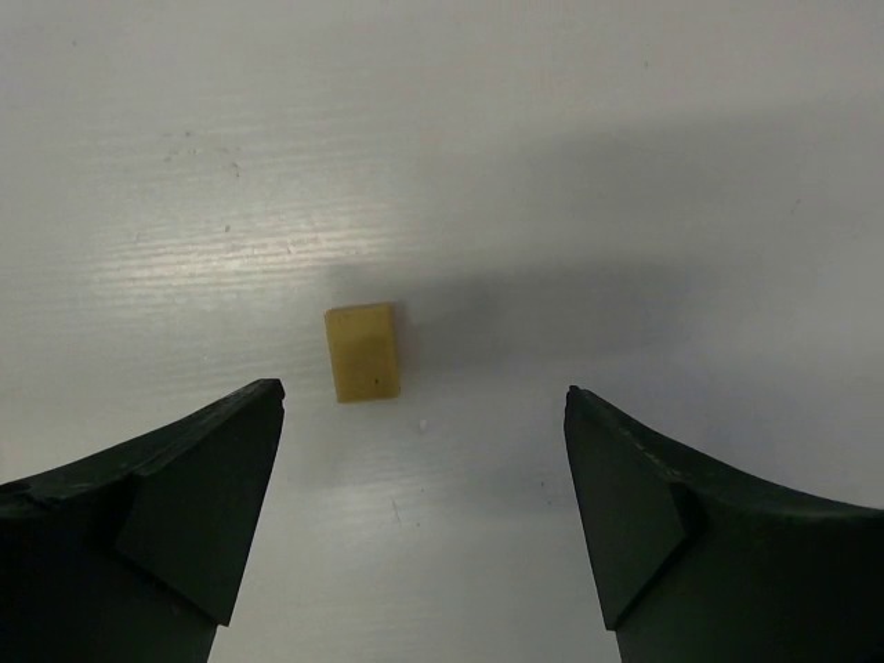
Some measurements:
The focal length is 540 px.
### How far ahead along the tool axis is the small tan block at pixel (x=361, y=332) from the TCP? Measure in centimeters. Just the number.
3.6

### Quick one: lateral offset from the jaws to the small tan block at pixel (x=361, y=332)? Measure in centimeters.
left by 2.2

